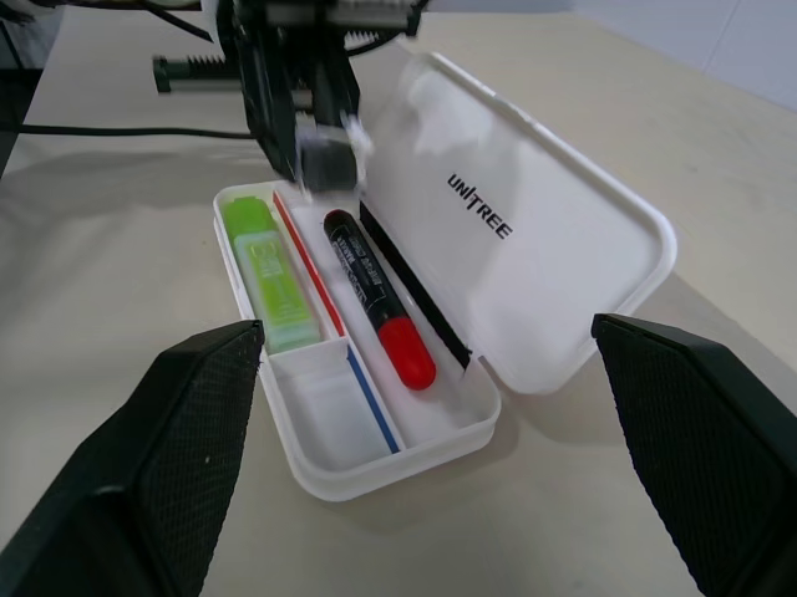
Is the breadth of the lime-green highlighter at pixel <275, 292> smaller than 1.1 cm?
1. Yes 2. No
2. No
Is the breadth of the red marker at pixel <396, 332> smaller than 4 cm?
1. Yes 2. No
1. Yes
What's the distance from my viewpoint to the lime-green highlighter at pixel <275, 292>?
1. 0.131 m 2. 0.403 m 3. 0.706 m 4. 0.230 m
4. 0.230 m
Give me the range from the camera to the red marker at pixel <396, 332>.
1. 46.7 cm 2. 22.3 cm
2. 22.3 cm
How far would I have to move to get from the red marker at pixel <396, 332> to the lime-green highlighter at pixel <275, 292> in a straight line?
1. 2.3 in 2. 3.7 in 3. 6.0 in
1. 2.3 in
